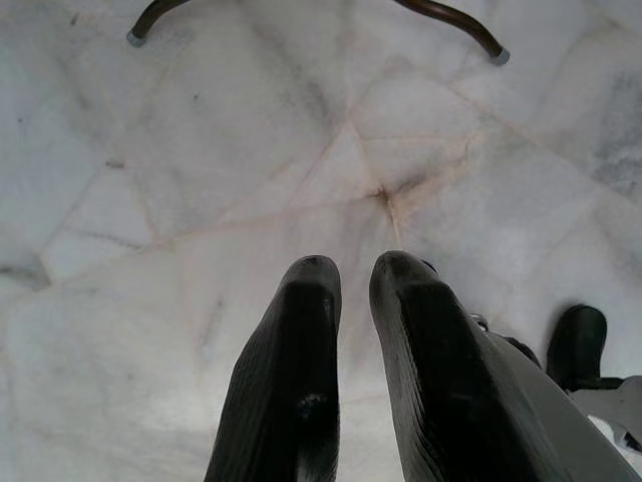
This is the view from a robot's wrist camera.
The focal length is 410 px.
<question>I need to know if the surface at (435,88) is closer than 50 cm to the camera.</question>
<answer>No</answer>
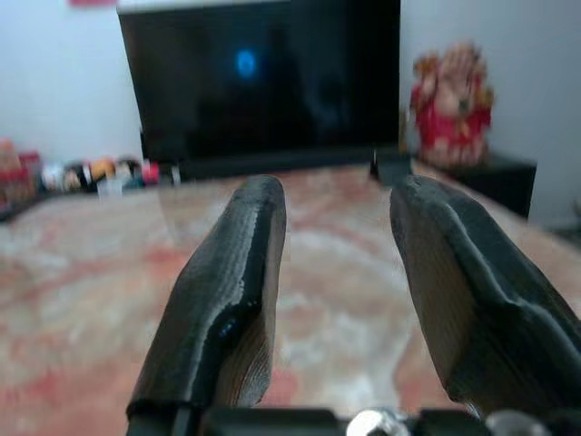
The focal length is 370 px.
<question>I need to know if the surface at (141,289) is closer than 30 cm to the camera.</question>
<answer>No</answer>
